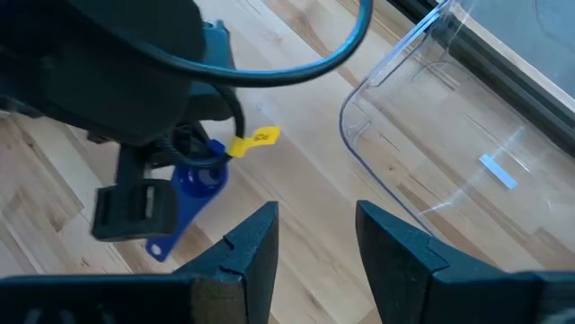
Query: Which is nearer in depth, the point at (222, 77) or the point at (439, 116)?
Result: The point at (222, 77).
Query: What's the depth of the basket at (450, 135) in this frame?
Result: ~29.2 centimeters.
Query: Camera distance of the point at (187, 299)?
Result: ~3.4 centimeters.
